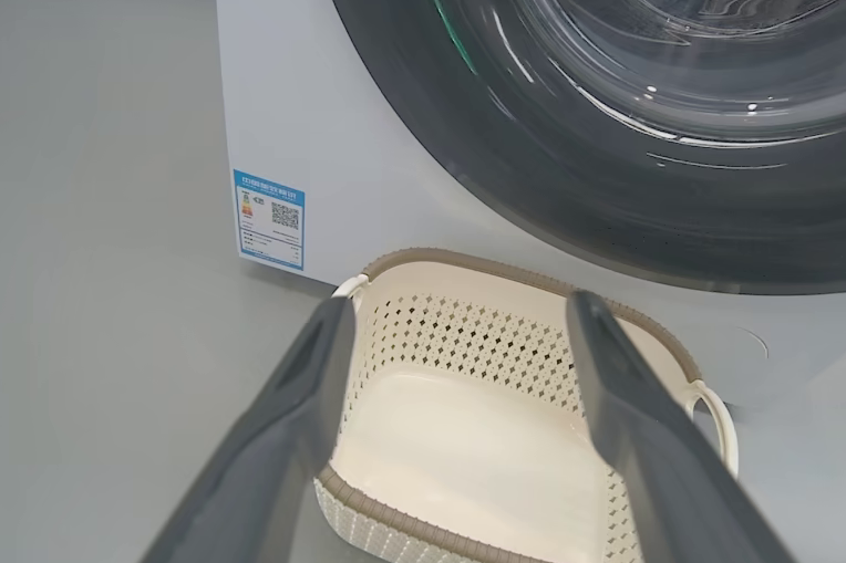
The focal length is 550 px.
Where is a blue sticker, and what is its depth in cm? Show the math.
Position in the image: (268, 219)
Endpoints: (237, 220), (305, 220)
Size in the image = 305 - 237 = 68 px
Real size ≈ 6.0 cm
Depth = focal length * real size / size in the image = 550 * 6.0 / 68 = 48.5 cm
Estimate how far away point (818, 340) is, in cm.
43.2
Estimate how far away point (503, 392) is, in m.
0.48
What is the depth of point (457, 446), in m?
0.44
